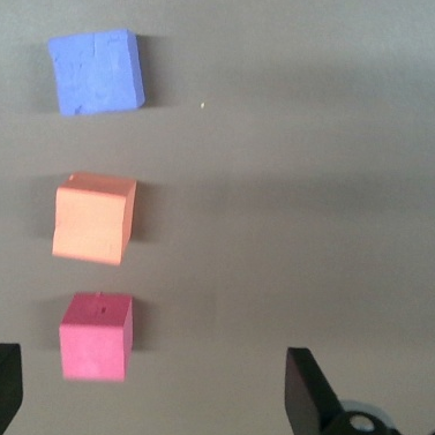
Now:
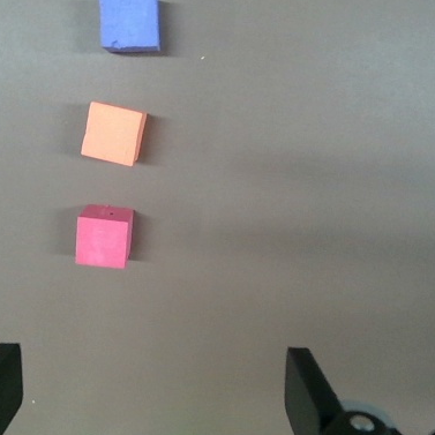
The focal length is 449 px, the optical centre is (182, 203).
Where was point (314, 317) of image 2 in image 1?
[364, 401]
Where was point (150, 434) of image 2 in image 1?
out of view
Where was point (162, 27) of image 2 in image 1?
[144, 72]
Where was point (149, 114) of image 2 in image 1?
[139, 182]
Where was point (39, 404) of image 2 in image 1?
out of view
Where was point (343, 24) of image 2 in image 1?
[391, 43]
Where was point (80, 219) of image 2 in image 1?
[63, 328]
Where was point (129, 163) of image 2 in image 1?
[116, 258]
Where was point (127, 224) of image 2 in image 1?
[123, 328]
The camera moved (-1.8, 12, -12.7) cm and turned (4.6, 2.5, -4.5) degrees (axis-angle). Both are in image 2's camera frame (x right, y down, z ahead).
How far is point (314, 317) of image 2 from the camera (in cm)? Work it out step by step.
Match in image 1: (364, 401)
Lens distortion: small
Without the rotation = (364, 401) rotated by (-4.6, -2.5, 4.5) degrees = (331, 456)
Disparity in y = 456 - 317 = 139 px
Pixels from centre = 456 - 203 = 253 px
Depth = (focal length * move down - pixels from centre * move ahead) / disparity = (449 * 12 - 253 * (-12.7)) / 139 = (5388 - (-3213.1)) / 139 = 8601.1 / 139 = 61.9 cm
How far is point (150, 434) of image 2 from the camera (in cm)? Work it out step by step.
Match in image 1: out of view, so can't triangulate
Depth: about 65.8 cm
